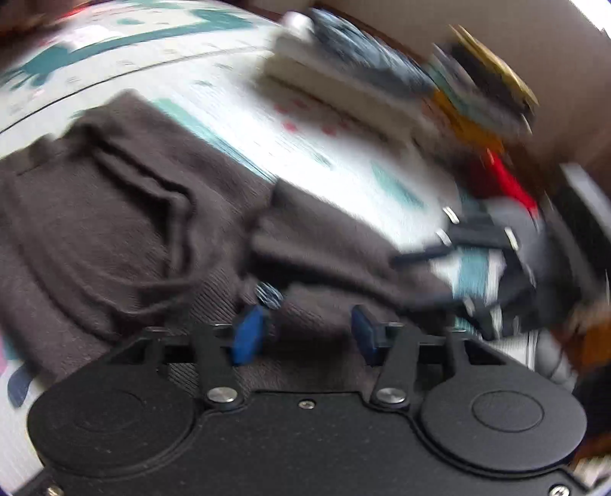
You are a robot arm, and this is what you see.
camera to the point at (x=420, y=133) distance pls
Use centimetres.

Around 50.5 centimetres

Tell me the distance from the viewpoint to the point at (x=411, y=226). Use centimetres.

Around 33.3 centimetres

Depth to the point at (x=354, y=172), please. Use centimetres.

Around 34.4 centimetres

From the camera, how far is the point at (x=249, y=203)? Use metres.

Around 0.217 metres

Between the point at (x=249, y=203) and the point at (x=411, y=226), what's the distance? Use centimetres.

Around 20.9 centimetres

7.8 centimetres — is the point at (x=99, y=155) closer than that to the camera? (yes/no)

No

